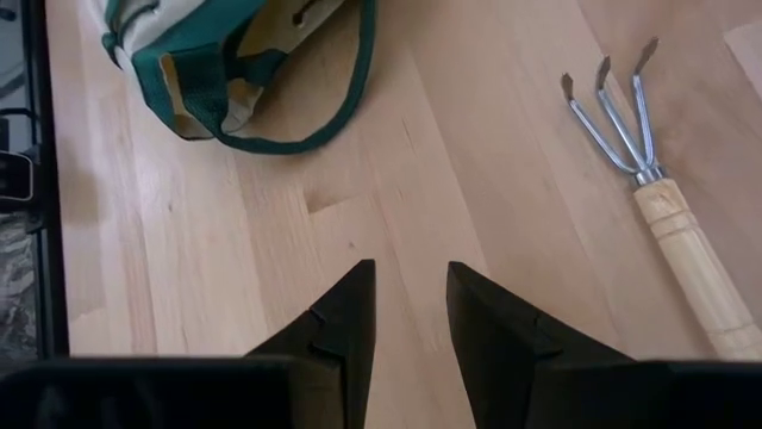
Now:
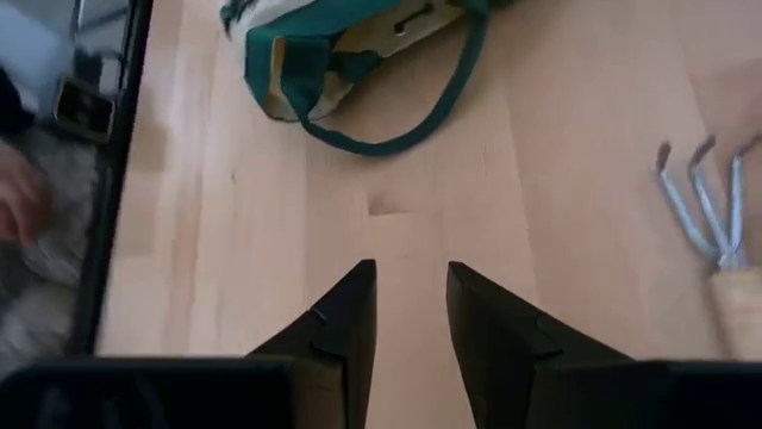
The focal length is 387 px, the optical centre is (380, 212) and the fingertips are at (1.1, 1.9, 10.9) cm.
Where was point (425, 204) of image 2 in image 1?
[360, 189]
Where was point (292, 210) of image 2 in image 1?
[234, 226]
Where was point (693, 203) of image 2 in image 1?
[607, 127]
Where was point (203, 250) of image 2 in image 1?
[156, 292]
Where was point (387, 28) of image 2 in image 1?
[286, 21]
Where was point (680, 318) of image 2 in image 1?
[615, 240]
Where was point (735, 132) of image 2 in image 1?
[626, 50]
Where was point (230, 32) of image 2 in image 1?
[118, 61]
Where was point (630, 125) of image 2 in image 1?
[532, 65]
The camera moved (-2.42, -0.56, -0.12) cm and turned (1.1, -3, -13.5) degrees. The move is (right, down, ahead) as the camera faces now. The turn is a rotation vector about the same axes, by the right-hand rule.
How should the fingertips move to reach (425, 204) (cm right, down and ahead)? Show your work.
In image 1: (360, 189)
Lens distortion: small
Without the rotation = (360, 189) rotated by (-1.1, 3, 13.5) degrees = (385, 195)
Disparity in x = 385 − 425 = -40 px
Pixels from centre = 385 − 380 = 5 px
Depth = (focal length × move right − pixels from centre × move ahead) / disparity = (387 × (-2.42) − 5 × (-0.12)) / (-40) = (-936.54 − (-0.6)) / (-40) = -935.94 / (-40) = 23.4 cm
Right of the camera = (x − centre x) × depth / focal length = (425 − 380) × 23.4 / 387 = 2.7 cm
Down from the camera = (y − centre y) × depth / focal length = (204 − 212) × 23.4 / 387 = -0.5 cm
From the fingertips = (right, down, depth) − fingertips = (2.7, -0.5, 23.4) − (1.1, 1.9, 10.9) = (1.6, -2.4, 12.5) cm
Would the fingertips close on that exact spot? no
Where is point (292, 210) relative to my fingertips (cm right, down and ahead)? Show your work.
In image 1: (234, 226)
Lens distortion: small
Without the rotation = (234, 226) rotated by (-1.1, 3, 13.5) degrees = (256, 202)
Disparity in x = 256 − 292 = -36 px
Pixels from centre = 256 − 380 = -124 px
Depth = (focal length × move right − pixels from centre × move ahead) / disparity = (387 × (-2.42) − (-124) × (-0.12)) / (-36) = (-936.54 − 14.88) / (-36) = -951.42 / (-36) = 26.4 cm
Right of the camera = (x − centre x) × depth / focal length = (292 − 380) × 26.4 / 387 = -6.0 cm
Down from the camera = (y − centre y) × depth / focal length = (210 − 212) × 26.4 / 387 = -0.1 cm
From the fingertips = (right, down, depth) − fingertips = (-6.0, -0.1, 26.4) − (1.1, 1.9, 10.9) = (-7.1, -2.0, 15.5) cm
Would the fingertips close on that exact spot? no
